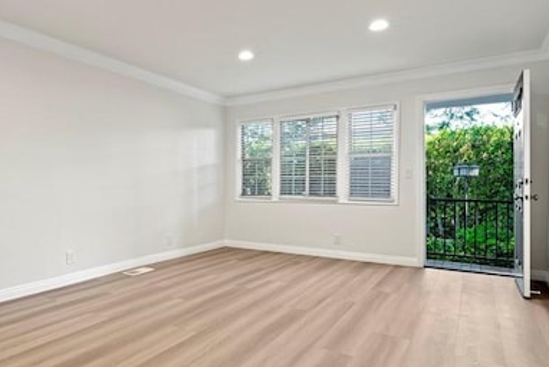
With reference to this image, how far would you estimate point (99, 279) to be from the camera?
3.86 meters

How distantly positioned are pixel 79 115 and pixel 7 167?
972 millimetres

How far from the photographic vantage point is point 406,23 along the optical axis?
364cm

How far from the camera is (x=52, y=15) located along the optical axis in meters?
2.99

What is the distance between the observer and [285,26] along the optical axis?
3.55 metres

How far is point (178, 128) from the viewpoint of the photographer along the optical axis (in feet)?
17.5

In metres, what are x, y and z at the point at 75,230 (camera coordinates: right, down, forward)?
(-2.17, 0.52, 3.74)

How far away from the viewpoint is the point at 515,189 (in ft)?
14.9

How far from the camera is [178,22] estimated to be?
10.9 feet

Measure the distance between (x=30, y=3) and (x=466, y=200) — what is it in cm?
614

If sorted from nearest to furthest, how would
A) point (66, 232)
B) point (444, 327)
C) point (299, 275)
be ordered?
point (444, 327) → point (66, 232) → point (299, 275)

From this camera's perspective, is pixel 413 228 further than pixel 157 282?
Yes

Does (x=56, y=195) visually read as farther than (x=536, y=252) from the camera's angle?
No

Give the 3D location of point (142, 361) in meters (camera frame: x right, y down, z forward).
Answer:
(-0.81, 1.08, 2.15)

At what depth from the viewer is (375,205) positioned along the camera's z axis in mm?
5341

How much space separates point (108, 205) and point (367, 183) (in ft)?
11.4

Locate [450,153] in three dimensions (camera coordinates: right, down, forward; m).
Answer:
(2.89, -0.52, 6.91)

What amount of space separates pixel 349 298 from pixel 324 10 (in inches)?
102

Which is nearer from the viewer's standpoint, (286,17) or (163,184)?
(286,17)

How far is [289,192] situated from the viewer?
19.8ft

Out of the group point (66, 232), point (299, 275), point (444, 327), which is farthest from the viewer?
point (299, 275)

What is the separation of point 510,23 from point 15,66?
4.64 meters

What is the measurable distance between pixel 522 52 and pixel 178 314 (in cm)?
463
